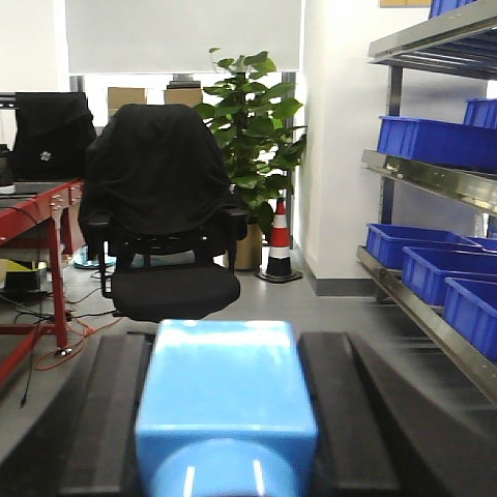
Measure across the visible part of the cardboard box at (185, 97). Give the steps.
Actual size ≈ 23.6 cm
Edge pixels: (165, 97), (202, 97)
Apparent size = 202 - 165 = 37 px
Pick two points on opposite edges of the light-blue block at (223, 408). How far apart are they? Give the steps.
Actual size ≈ 2.8 cm
Edge pixels: (140, 408), (311, 408)
Apparent size = 311 - 140 = 171 px
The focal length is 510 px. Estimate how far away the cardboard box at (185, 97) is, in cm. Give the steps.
Depth = focal length · actual size / apparent size = 510 · 23.6 / 37 = 325.3 cm
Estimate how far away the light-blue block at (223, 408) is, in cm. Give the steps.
Depth = focal length · actual size / apparent size = 510 · 2.8 / 171 = 8.4 cm
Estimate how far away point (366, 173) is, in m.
2.78
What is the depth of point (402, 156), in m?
2.21
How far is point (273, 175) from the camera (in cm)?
320.1
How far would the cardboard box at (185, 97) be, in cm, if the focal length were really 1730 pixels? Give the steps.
Depth = focal length · actual size / apparent size = 1730 · 23.6 / 37 = 1103.5 cm
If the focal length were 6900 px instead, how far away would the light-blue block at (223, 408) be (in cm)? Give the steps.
Depth = focal length · actual size / apparent size = 6900 · 2.8 / 171 = 113.0 cm
